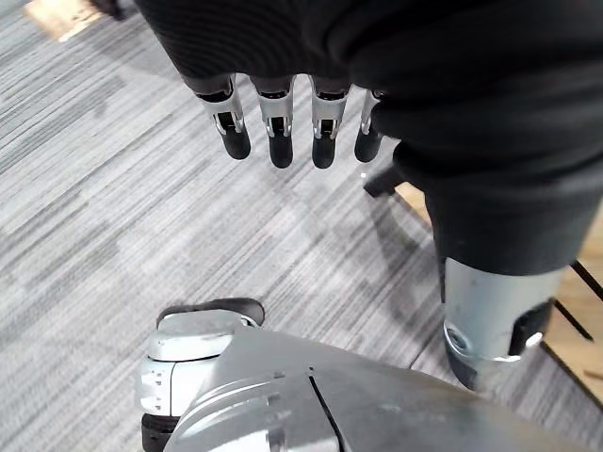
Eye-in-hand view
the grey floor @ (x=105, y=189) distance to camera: 0.565 meters.
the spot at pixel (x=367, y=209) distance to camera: 0.658 meters.
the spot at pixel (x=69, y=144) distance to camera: 0.567 meters.
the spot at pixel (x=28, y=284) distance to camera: 0.510 meters.
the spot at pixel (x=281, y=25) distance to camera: 0.064 meters.
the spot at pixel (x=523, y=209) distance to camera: 0.069 meters.
